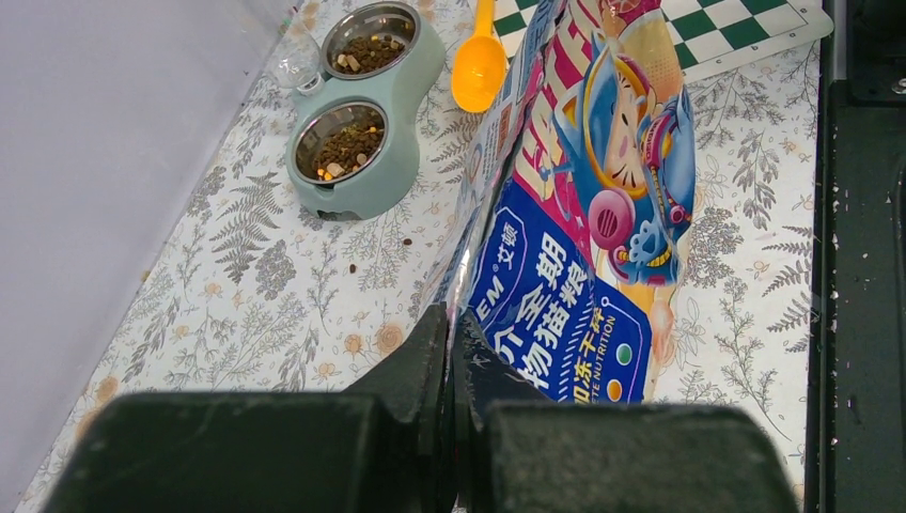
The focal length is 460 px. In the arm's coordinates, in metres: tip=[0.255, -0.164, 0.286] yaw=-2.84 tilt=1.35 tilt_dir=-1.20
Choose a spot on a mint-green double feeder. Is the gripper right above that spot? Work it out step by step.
Mint-green double feeder: pixel (404, 160)
Where the gripper would land: (546, 425)
Gap right in the image: about -0.130 m
Gap up in the image: about 0.281 m
Image right, in the arm's axes = (cos(yaw), sin(yaw)) = (cos(-2.84), sin(-2.84)) = (-0.955, -0.297)
Image up, in the arm's axes = (-sin(yaw), cos(yaw)) = (0.297, -0.955)
Move = gap right * image right + gap up * image up = -0.130 * (-0.955, -0.297) + 0.281 * (0.297, -0.955) = (0.208, -0.230) m
Goal = tip + move = (0.255, -0.164) + (0.208, -0.230) = (0.463, -0.394) m
Length of the move = sqrt(0.208^2 + (-0.230)^2) = 0.310 m
Lined up (within 0.02 m)? 0.310 >= 0.02, so no
